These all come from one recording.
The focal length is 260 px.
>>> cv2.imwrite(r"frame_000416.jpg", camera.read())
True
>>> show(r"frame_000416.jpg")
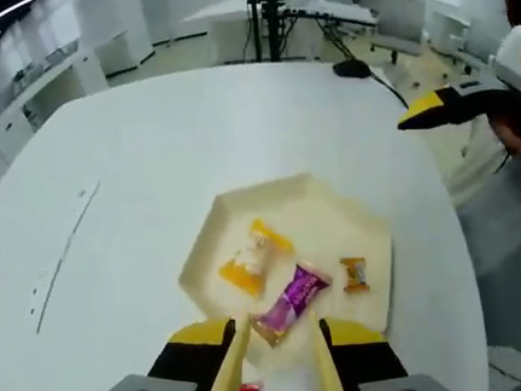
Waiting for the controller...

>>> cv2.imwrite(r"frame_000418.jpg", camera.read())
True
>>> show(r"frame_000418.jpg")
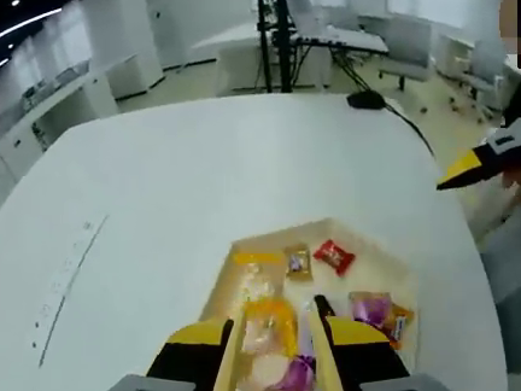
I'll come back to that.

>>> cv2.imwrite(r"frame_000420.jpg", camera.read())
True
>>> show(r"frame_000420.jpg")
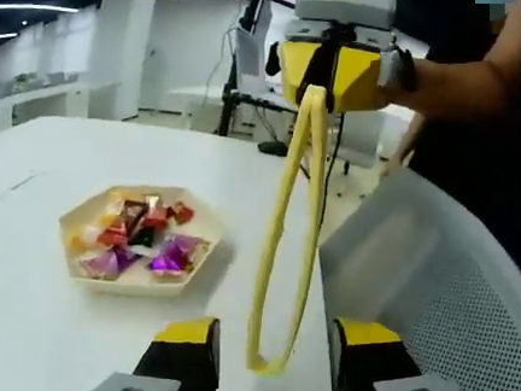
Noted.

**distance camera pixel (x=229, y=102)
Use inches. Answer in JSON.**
{"answer_in": 38.3}

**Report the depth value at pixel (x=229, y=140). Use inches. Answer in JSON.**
{"answer_in": 31.2}

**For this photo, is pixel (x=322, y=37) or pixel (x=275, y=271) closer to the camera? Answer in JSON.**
{"answer": "pixel (x=322, y=37)"}

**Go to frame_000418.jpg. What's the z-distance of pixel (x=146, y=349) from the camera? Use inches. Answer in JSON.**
{"answer_in": 8.6}

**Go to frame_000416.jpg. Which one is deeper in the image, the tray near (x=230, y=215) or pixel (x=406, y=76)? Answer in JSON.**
{"answer": "pixel (x=406, y=76)"}

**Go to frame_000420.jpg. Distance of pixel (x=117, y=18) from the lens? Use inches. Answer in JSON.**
{"answer_in": 115.8}

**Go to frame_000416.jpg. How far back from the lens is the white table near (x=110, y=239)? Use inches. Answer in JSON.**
{"answer_in": 12.3}

